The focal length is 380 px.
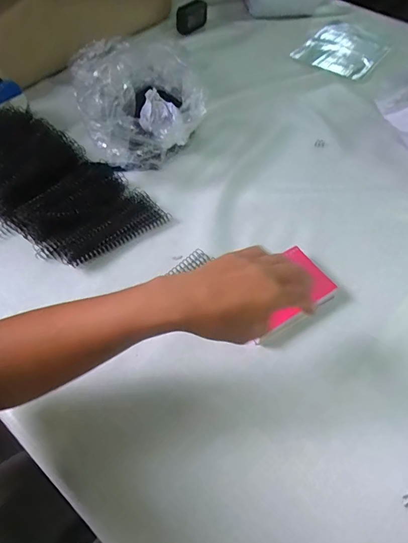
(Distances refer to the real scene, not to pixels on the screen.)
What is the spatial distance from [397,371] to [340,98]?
59.5cm

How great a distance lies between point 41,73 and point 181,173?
445 mm

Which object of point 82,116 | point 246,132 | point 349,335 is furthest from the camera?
point 246,132

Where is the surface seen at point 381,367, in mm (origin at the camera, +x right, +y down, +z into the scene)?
(210, 113, 445)

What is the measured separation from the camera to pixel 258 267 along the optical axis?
323 mm

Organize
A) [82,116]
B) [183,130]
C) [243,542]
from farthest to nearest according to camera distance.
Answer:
[183,130] > [82,116] > [243,542]

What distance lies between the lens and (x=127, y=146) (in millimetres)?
572

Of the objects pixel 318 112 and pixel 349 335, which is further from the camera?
pixel 318 112

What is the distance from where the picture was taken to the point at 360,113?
74.2 centimetres

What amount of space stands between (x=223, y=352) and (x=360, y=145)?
482 millimetres

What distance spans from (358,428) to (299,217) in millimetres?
312

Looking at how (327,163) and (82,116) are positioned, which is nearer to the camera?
(82,116)

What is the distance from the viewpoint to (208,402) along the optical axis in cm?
41.9

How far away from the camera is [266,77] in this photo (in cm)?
84.8

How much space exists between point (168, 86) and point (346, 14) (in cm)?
71.2

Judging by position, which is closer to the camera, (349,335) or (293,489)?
(293,489)

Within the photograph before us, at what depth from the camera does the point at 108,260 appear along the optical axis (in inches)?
20.15

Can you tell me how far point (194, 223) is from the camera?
559 millimetres

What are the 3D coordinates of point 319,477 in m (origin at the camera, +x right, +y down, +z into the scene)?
(0.117, 0.208, 0.379)

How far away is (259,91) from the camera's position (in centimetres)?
80.4

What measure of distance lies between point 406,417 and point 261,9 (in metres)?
0.986

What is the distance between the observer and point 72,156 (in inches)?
22.03

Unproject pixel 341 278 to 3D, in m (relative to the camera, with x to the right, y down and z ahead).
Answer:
(0.189, 0.010, 0.516)
